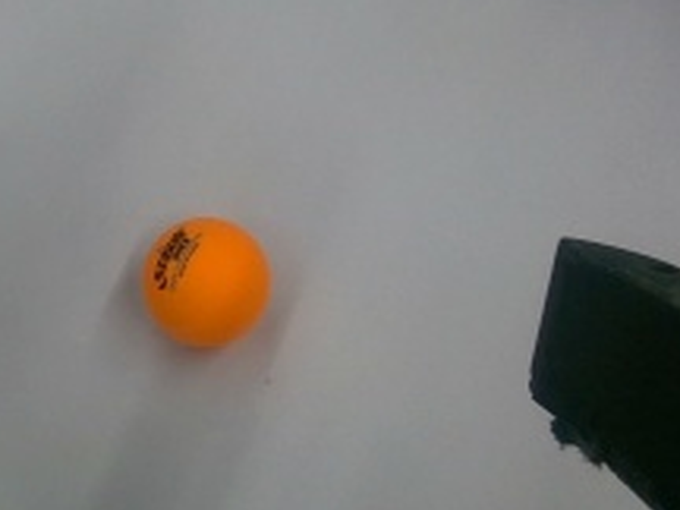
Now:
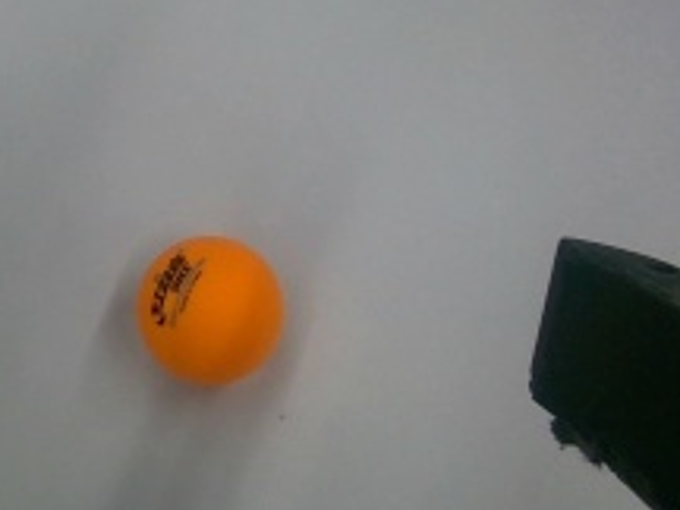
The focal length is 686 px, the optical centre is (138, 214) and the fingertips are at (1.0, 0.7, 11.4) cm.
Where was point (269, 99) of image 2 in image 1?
[270, 104]
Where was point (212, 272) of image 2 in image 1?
[208, 245]
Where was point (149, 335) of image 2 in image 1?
[152, 297]
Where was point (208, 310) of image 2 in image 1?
[203, 279]
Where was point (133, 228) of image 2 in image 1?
[142, 214]
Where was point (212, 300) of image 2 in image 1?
[207, 271]
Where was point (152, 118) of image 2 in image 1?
[163, 118]
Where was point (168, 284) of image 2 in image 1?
[170, 255]
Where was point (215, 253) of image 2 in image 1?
[212, 230]
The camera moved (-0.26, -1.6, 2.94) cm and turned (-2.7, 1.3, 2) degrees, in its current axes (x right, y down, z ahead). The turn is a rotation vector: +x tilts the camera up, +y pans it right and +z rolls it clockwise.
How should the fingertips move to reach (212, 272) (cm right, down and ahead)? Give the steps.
Same point in image 1: (208, 245)
Lens distortion: small
With the camera's turn undone = (208, 245) rotated by (2.7, -1.3, -2) degrees = (193, 210)
Shift in y = 210 - 272 = -62 px
Pixels from centre = 210 - 214 = -4 px
Depth = (focal length · move down - pixels from centre · move ahead) / shift = (686 · (-1.6) - (-4) · 2.94) / (-62) = (-1097.6 - (-11.76)) / (-62) = -1085.84 / (-62) = 17.5 cm
Right of the camera = (x - centre x) · depth / focal length = (212 - 138) · 17.5 / 686 = 1.9 cm
Down from the camera = (y - centre y) · depth / focal length = (272 - 214) · 17.5 / 686 = 1.5 cm
From the fingertips = (right, down, depth) - fingertips = (1.9, 1.5, 17.5) - (1.0, 0.7, 11.4) = (0.9, 0.8, 6.1) cm
Would the fingertips close on that exact spot? no
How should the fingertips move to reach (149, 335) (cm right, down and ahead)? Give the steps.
Same point in image 1: (152, 297)
Lens distortion: small
With the camera's turn undone = (152, 297) rotated by (2.7, -1.3, -2) degrees = (139, 264)
Shift in y = 264 - 335 = -71 px
Pixels from centre = 264 - 214 = 50 px
Depth = (focal length · move down - pixels from centre · move ahead) / shift = (686 · (-1.6) - 50 · 2.94) / (-71) = (-1097.6 - 147) / (-71) = -1244.6 / (-71) = 17.5 cm
Right of the camera = (x - centre x) · depth / focal length = (149 - 138) · 17.5 / 686 = 0.3 cm
Down from the camera = (y - centre y) · depth / focal length = (335 - 214) · 17.5 / 686 = 3.1 cm
From the fingertips = (right, down, depth) - fingertips = (0.3, 3.1, 17.5) - (1.0, 0.7, 11.4) = (-0.7, 2.4, 6.1) cm
Would the fingertips close on that exact spot? no
